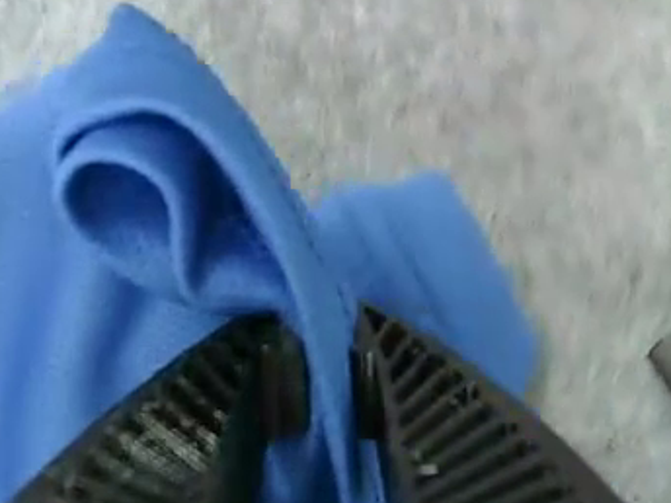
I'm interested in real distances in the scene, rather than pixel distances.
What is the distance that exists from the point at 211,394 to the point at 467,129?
0.445 ft

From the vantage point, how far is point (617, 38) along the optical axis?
23.6 cm

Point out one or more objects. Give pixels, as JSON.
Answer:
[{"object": "blue shirt", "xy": [34, 305]}]

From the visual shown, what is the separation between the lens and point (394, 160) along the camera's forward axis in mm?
220

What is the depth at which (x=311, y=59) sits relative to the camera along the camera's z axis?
217 millimetres

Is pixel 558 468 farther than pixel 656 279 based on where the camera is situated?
No

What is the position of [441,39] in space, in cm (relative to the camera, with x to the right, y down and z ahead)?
(2.8, -5.5, 22.5)

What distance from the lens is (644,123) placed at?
0.24 metres

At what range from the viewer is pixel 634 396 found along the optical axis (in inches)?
9.00

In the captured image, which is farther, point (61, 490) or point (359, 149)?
point (359, 149)

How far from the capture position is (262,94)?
0.21 meters

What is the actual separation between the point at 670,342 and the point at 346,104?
0.10 meters

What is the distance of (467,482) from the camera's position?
0.09 metres

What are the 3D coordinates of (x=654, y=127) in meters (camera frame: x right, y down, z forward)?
(0.088, -0.034, 0.237)

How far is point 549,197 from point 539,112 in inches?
0.91

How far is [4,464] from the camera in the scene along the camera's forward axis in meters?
0.18

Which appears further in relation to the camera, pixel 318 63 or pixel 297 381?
pixel 318 63

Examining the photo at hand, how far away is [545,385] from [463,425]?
12.9cm
